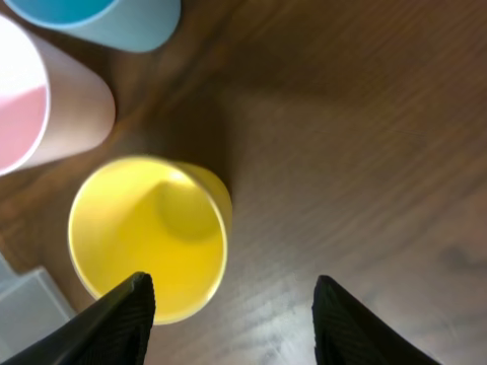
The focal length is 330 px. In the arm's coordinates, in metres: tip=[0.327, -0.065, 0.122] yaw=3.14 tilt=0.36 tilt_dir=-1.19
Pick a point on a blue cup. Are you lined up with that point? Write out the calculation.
Blue cup: pixel (129, 25)
Going straight down, the gripper lands at: (257, 214)
Offset right in the picture ≈ -0.063 m
Offset up in the picture ≈ 0.107 m
Picture right, in the arm's axes = (cos(yaw), sin(yaw)) = (cos(3.14), sin(3.14)) = (-1.000, 0.002)
Picture up, in the arm's axes = (-sin(yaw), cos(yaw)) = (-0.002, -1.000)
Move = offset right × picture right + offset up × picture up = -0.063 × (-1.000, 0.002) + 0.107 × (-0.002, -1.000) = (0.063, -0.107) m
New position = tip + move = (0.327, -0.065) + (0.063, -0.107) = (0.390, -0.172) m
Distance to move = √(0.063² + (-0.107)²) = 0.124 m
Lined up (within 0.02 m)? 0.124 ≥ 0.02, so no
